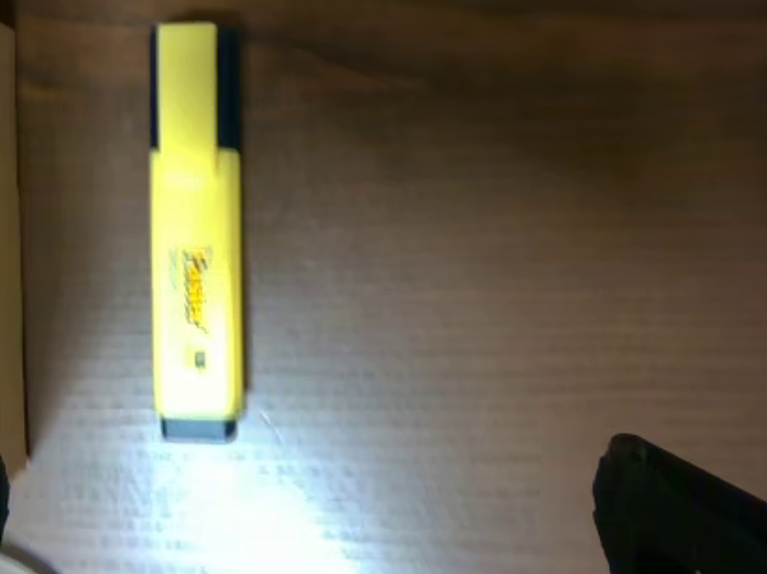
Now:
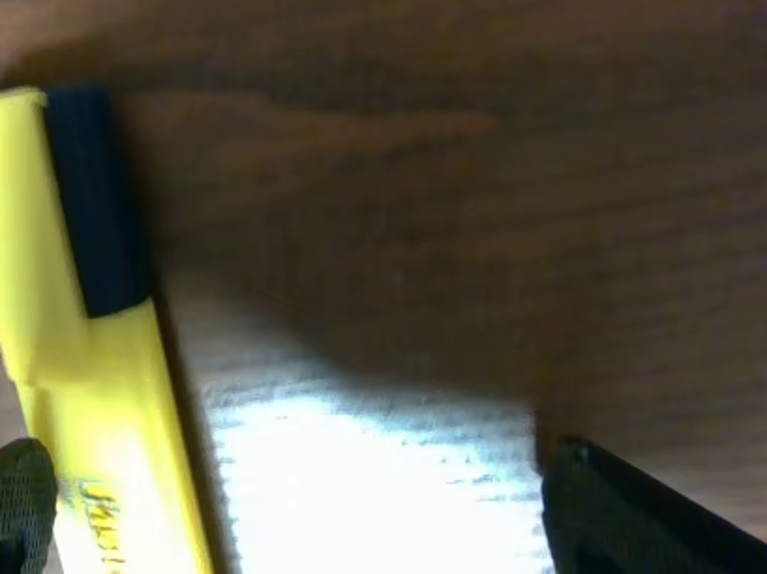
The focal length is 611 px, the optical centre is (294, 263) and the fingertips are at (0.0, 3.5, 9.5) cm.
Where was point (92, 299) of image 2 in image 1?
[221, 137]
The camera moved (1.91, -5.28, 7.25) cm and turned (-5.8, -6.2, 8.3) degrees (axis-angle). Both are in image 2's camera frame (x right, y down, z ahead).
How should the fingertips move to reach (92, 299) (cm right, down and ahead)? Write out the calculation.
Same point in image 1: (221, 137)
Lens distortion: small
With the camera's turn undone = (221, 137) rotated by (5.8, 6.2, -8.3) degrees = (264, 80)
Shift in y = 80 - 299 = -219 px
Pixels from centre = 80 - 263 = -183 px
Depth = (focal length * move down - pixels from centre * move ahead) / shift = (611 * (-5.28) - (-183) * 7.25) / (-219) = (-3226.08 - (-1326.75)) / (-219) = -1899.33 / (-219) = 8.7 cm
Right of the camera = (x - centre x) * depth / focal length = (92 - 294) * 8.7 / 611 = -2.9 cm
Down from the camera = (y - centre y) * depth / focal length = (299 - 263) * 8.7 / 611 = 0.5 cm
Offset = (right, down, depth) - fingertips = (-2.9, 0.5, 8.7) - (0.0, 3.5, 9.5) = (-2.9, -3.0, -0.8) cm
Between the fingers? no
